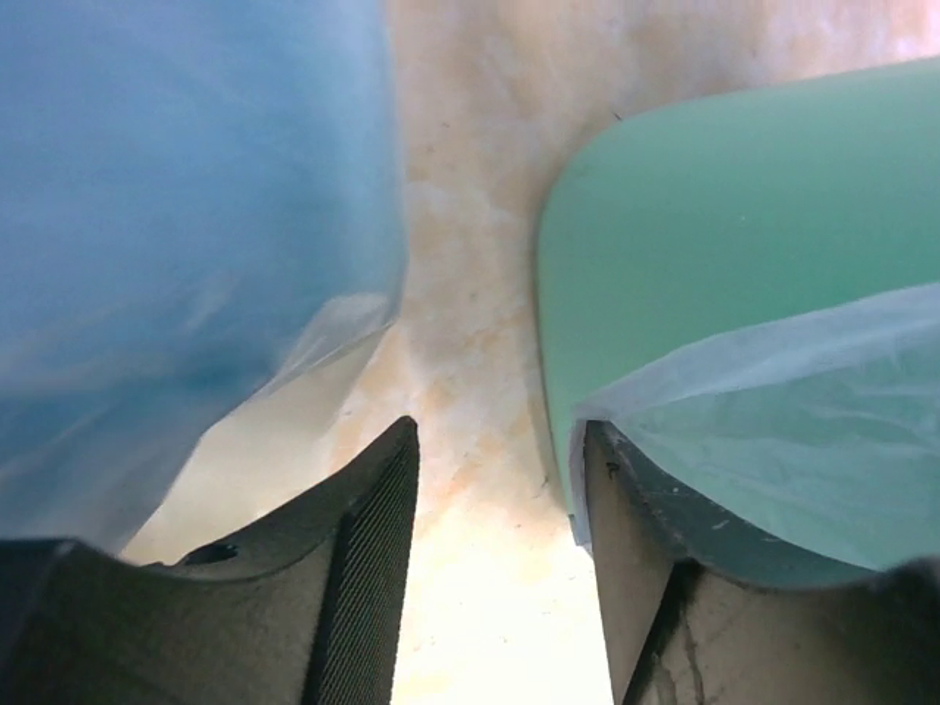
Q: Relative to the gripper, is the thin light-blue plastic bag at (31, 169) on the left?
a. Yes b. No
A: a.
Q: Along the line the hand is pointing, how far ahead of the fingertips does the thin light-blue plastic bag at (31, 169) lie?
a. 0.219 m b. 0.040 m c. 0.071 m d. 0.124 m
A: b.
